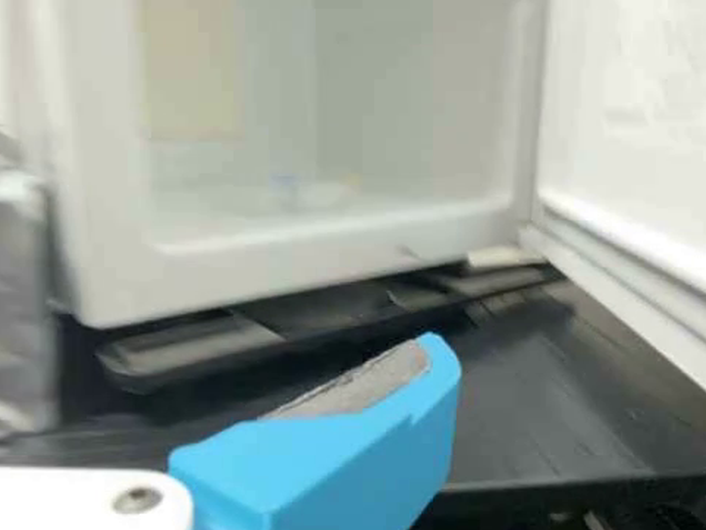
### Estimate the camera's range to pixel [201, 49].
Approximately 23.3 inches.

### Can you tell me whether pixel [439, 516] or the incubator at [310, 240] is closer to the camera?
Pixel [439, 516].

### Along the viewing direction, how far away is pixel [633, 479]?
Approximately 9.9 inches.

### What is the true 3D distance from pixel [151, 306] to the incubator at [310, 240]?
Approximately 3.9 inches.

